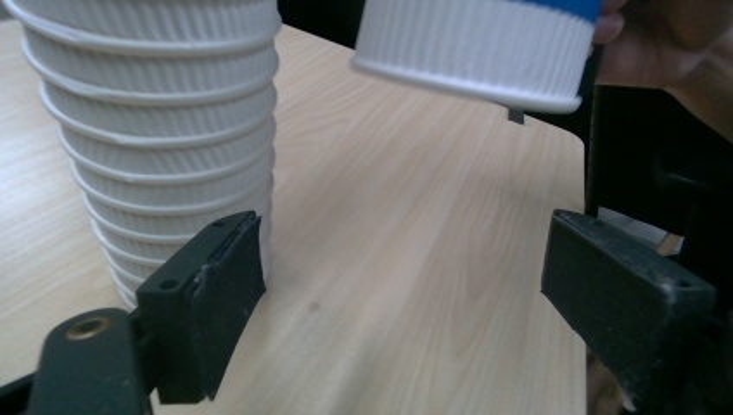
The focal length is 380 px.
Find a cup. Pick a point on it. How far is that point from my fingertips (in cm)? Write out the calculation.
Where the fingertips would meet: pixel (398, 232), depth ≈ 11.4 cm
Cup: pixel (497, 51), depth ≈ 9.3 cm
Ahead = object depth − fingertip depth = 9.3 − 11.4 = -2.1 cm
Right of the fingertips ≈ 2.3 cm
Down from the fingertips ≈ -4.7 cm
Distance = √(ahead² + right² + down²) = √((-2.1)² + 2.3² + (-4.7)²) = 5.6 cm
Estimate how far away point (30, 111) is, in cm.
28.6
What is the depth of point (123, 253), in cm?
15.3
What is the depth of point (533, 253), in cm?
28.4
